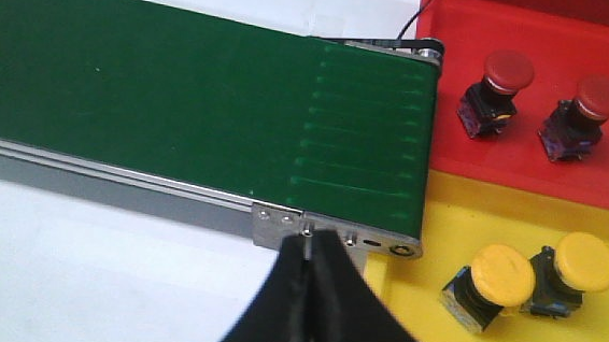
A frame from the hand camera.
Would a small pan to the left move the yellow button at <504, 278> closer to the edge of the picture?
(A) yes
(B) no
(A) yes
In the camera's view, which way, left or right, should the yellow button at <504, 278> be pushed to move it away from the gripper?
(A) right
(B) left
(A) right
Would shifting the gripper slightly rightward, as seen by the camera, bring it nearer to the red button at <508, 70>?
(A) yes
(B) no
(A) yes
